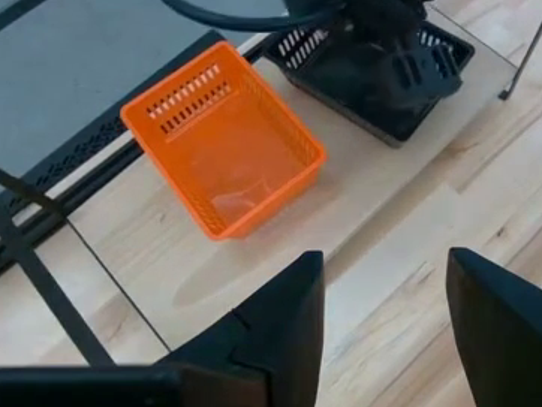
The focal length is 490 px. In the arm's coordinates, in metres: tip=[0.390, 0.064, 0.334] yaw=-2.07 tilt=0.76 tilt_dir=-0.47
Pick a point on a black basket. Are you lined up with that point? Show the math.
Black basket: at (300, 47)
Spot straight below the gripper: (361, 364)
Gap right in the picture: about -0.059 m
Gap up in the picture: about 0.298 m
Picture right, in the arm's axes = (cos(yaw), sin(yaw)) = (cos(-2.07), sin(-2.07)) = (-0.479, -0.878)
Picture up, in the arm's axes = (-sin(yaw), cos(yaw)) = (0.878, -0.479)
Move = gap right * picture right + gap up * picture up = -0.059 * (-0.479, -0.878) + 0.298 * (0.878, -0.479) = (0.290, -0.091) m
New position = tip + move = (0.390, 0.064) + (0.290, -0.091) = (0.680, -0.027) m
Distance to move = sqrt(0.290^2 + (-0.091)^2) = 0.304 m
Lined up (within 0.02 m)? 0.304 >= 0.02, so no
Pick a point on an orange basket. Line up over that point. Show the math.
Orange basket: at (237, 154)
Spot straight below the gripper: (361, 364)
Gap right in the picture: about -0.117 m
Gap up in the picture: about 0.188 m
Picture right, in the arm's axes = (cos(yaw), sin(yaw)) = (cos(-2.07), sin(-2.07)) = (-0.479, -0.878)
Picture up, in the arm's axes = (-sin(yaw), cos(yaw)) = (0.878, -0.479)
Move = gap right * picture right + gap up * picture up = -0.117 * (-0.479, -0.878) + 0.188 * (0.878, -0.479) = (0.221, 0.013) m
New position = tip + move = (0.390, 0.064) + (0.221, 0.013) = (0.611, 0.077) m
Distance to move = sqrt(0.221^2 + 0.013^2) = 0.221 m
Lined up before moving (within 0.02 m)? 0.221 >= 0.02, so no
